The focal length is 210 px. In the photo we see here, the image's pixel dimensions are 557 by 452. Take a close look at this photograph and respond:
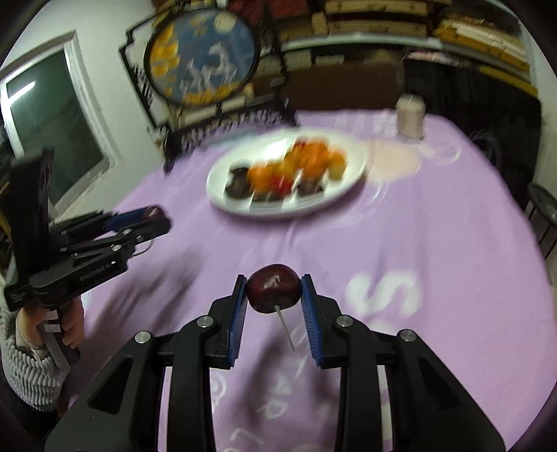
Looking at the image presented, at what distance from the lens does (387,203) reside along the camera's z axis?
0.246m

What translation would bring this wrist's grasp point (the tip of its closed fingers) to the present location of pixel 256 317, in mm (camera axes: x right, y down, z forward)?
(-19, 47, 56)

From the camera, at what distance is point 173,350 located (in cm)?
6.3

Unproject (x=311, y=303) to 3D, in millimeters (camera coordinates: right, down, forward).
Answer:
(16, 35, 92)

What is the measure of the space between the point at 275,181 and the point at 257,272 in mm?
193

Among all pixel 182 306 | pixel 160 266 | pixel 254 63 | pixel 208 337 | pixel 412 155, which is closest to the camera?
pixel 208 337

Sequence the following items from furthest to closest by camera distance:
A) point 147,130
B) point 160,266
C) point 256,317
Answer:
point 147,130
point 160,266
point 256,317

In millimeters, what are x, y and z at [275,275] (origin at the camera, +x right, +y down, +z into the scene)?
(0, 25, 109)

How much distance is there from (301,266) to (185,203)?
0.252 metres

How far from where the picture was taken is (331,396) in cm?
11.7

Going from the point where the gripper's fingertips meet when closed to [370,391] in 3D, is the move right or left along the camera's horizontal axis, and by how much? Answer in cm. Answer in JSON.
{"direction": "right", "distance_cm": 2.5}

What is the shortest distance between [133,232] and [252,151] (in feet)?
1.020

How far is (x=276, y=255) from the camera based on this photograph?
0.764 ft

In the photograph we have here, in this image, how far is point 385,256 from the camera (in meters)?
0.193

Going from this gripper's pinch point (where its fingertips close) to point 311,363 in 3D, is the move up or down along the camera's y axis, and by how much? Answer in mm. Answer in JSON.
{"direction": "down", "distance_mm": 71}

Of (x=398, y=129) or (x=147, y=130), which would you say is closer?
(x=398, y=129)

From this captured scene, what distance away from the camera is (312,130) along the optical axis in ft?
1.291

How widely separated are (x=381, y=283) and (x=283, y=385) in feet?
0.405

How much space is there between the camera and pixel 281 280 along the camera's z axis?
0.352 ft

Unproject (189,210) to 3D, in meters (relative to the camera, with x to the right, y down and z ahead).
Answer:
(-0.146, -0.028, 0.341)

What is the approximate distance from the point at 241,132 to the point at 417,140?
1.498ft

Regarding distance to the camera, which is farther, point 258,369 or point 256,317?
point 256,317

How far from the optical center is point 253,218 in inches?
11.28

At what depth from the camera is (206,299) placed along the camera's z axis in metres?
0.210

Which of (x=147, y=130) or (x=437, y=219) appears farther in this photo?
(x=147, y=130)

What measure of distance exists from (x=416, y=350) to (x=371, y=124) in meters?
0.536

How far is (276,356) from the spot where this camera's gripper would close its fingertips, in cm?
7.4
